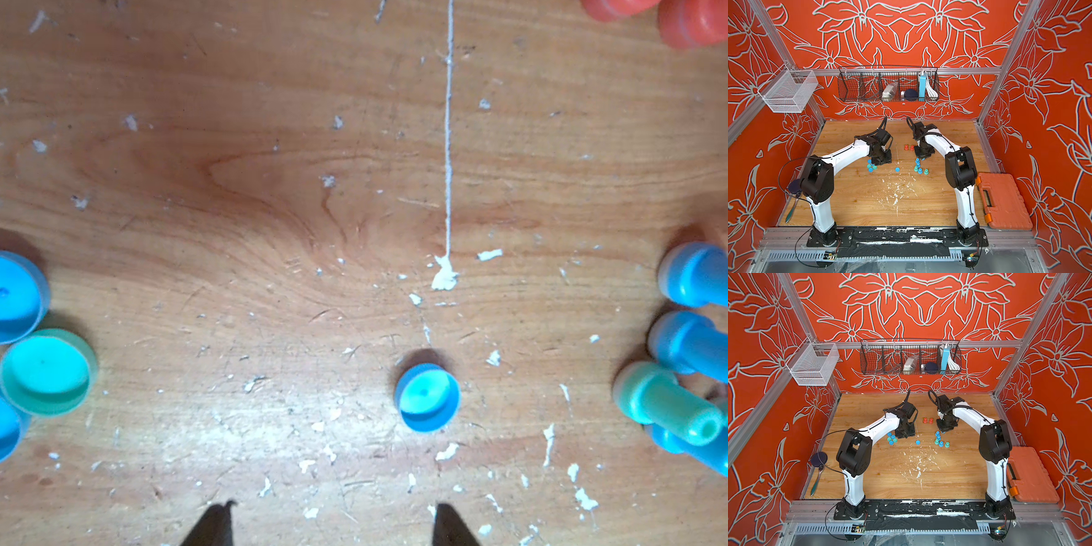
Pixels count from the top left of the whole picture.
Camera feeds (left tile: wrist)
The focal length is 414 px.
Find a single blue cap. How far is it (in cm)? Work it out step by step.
Position in the image: (427, 396)
Edge pixels: (398, 410), (458, 384)
Apparent size = sqrt((458 - 398)^2 + (410 - 384)^2) = 65 px
True size ≈ 2.7 cm
Distance from the camera = focal length * true size / apparent size = 414 * 2.7 / 65 = 17.2 cm
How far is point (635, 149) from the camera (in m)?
0.17
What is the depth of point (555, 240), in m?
0.17
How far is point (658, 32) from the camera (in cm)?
15.8
